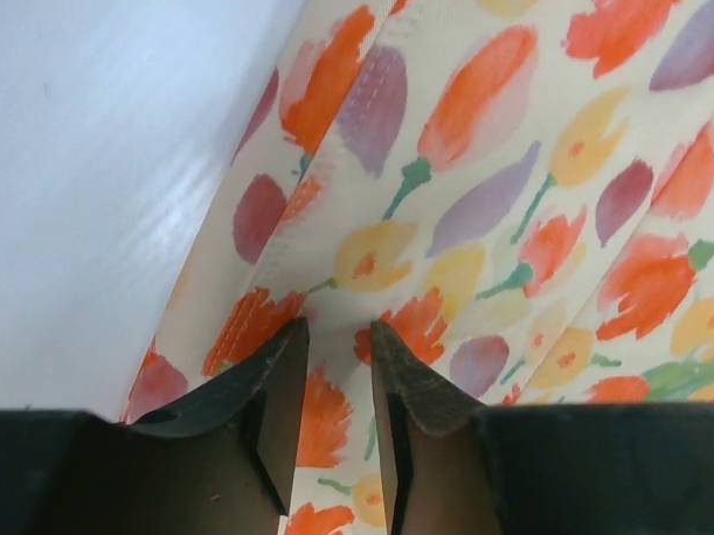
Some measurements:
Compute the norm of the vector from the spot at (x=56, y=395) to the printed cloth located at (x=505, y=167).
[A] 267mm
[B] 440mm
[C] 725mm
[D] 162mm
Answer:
D
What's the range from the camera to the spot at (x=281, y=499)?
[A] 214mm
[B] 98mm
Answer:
B
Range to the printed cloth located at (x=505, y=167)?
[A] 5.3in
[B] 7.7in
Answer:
A
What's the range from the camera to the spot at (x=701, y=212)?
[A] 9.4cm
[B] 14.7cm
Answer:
B
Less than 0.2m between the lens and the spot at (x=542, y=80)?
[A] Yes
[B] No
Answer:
A
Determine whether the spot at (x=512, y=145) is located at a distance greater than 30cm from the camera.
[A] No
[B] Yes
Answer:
A
